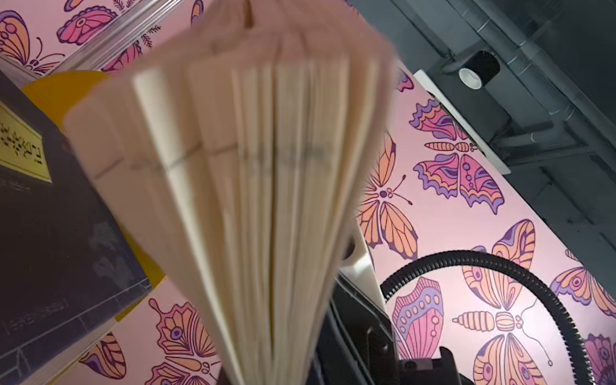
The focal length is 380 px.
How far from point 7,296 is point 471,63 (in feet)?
7.91

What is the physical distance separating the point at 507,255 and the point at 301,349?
744mm

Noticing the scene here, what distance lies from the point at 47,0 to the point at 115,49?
15.1 cm

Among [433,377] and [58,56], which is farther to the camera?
[58,56]

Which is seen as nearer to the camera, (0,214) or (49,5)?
(0,214)

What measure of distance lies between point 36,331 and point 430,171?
65.9 cm

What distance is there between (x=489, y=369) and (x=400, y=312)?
0.562 feet

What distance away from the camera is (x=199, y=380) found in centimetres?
65.2

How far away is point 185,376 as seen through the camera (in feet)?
2.13

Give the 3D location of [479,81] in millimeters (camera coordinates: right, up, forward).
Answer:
(943, 591, 2188)

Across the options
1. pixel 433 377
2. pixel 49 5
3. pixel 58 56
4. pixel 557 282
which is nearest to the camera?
pixel 433 377

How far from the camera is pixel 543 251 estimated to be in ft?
2.42

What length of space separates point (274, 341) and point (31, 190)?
0.17 meters

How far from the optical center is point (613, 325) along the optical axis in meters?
0.74

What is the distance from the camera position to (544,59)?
2.03 meters

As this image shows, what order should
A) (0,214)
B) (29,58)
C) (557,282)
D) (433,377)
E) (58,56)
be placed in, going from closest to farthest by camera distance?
(0,214) < (433,377) < (29,58) < (58,56) < (557,282)

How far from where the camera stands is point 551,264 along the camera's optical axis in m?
0.74

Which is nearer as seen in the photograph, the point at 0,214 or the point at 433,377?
the point at 0,214

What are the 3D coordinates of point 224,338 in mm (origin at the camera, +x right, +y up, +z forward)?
(-16, -25, 73)

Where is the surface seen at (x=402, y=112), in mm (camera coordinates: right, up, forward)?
(170, 141, 717)

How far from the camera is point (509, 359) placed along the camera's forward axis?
2.354 ft

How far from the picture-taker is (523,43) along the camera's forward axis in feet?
6.61

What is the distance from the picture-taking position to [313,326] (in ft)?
0.24
